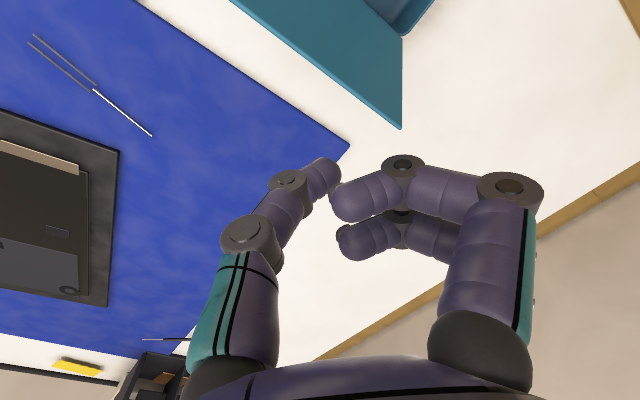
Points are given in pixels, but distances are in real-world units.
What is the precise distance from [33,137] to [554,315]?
1999 millimetres

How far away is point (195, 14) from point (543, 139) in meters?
0.445

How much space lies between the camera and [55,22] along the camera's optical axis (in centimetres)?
26.2

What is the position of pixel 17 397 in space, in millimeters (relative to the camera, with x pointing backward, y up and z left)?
(-1563, -1127, 1726)

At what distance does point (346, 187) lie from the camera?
6.5 centimetres

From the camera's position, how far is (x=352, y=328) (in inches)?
27.22

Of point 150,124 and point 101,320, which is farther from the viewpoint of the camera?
point 101,320

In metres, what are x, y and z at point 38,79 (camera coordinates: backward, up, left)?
(-0.294, 0.129, 0.302)

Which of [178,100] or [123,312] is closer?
[178,100]

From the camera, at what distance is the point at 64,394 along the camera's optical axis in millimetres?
1675

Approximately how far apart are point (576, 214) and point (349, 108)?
1812mm

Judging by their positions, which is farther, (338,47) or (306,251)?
(306,251)

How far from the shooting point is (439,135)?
1.179ft

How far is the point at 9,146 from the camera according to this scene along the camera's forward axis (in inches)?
12.85

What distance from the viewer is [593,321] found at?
1279mm

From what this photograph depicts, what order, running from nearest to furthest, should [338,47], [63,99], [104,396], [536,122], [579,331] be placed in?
[338,47]
[63,99]
[536,122]
[579,331]
[104,396]

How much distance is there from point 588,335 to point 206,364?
1.864 meters

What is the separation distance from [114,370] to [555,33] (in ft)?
3.977

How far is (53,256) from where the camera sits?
0.452 m

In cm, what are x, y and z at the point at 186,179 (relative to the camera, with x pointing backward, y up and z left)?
(-38.1, 2.9, 18.6)

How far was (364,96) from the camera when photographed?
6.32 inches

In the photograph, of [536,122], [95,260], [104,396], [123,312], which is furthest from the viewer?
[104,396]

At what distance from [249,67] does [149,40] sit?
98 mm
